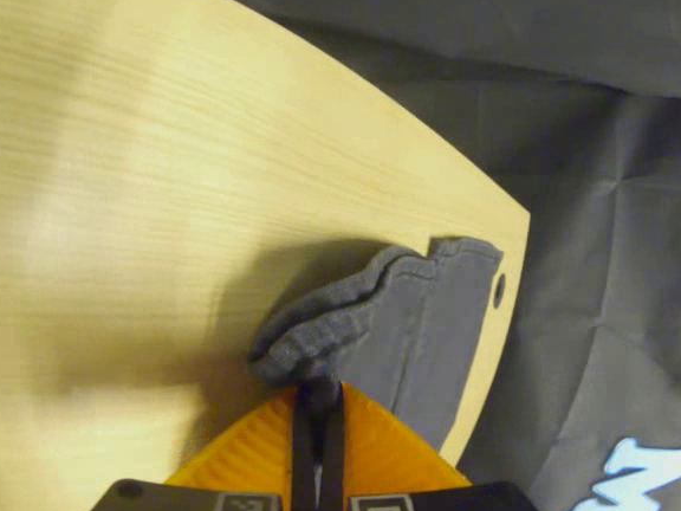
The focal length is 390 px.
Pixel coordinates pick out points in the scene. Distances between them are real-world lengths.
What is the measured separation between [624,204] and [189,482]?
106.2 cm

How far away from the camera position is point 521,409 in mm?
795

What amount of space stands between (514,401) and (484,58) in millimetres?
1028

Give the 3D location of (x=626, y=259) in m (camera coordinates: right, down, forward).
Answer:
(0.709, 0.028, 0.745)

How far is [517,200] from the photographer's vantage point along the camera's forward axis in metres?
0.94

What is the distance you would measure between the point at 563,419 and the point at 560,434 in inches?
1.88

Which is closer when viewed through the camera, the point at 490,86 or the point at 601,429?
the point at 601,429

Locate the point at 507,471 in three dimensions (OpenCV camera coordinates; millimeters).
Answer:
(435, 641, 761)

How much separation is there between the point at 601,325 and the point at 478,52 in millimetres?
856

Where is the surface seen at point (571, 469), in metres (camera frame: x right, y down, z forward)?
(0.591, 0.629, 0.682)

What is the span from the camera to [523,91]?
0.97m

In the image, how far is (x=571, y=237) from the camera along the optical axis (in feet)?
2.74

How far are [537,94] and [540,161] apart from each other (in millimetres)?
266

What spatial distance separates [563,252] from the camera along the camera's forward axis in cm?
83.9

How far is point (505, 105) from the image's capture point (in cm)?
99.5

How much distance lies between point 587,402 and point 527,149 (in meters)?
0.79

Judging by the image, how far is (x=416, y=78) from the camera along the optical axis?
1.13 metres

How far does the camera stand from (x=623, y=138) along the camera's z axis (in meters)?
0.79

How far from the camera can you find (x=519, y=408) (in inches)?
31.48
